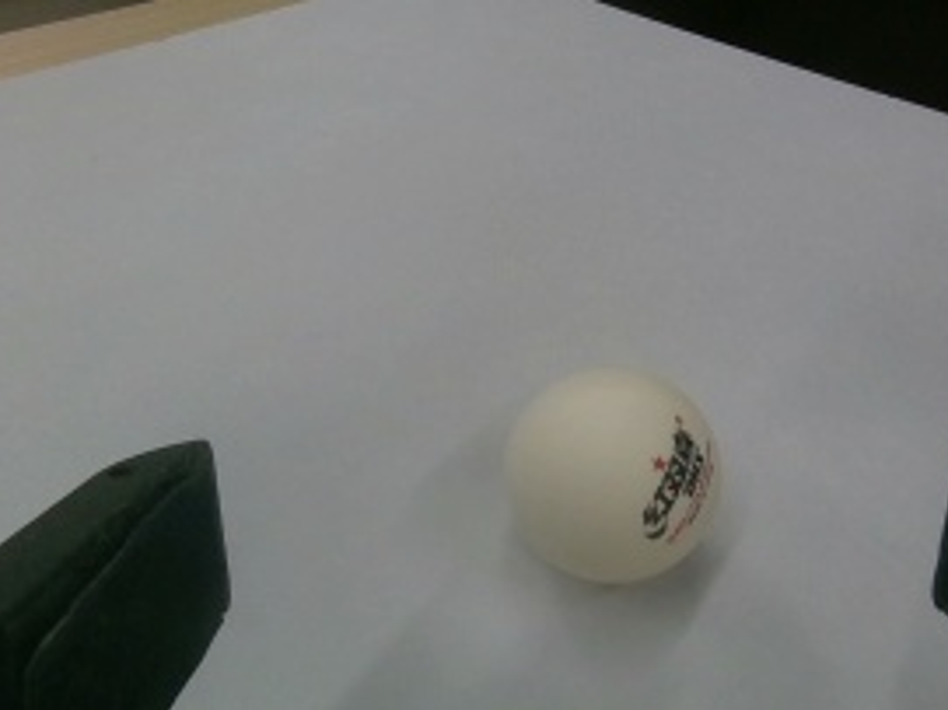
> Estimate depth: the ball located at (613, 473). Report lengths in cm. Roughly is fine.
The depth is 12 centimeters.
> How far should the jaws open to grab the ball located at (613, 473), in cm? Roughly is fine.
Roughly 4 centimeters.
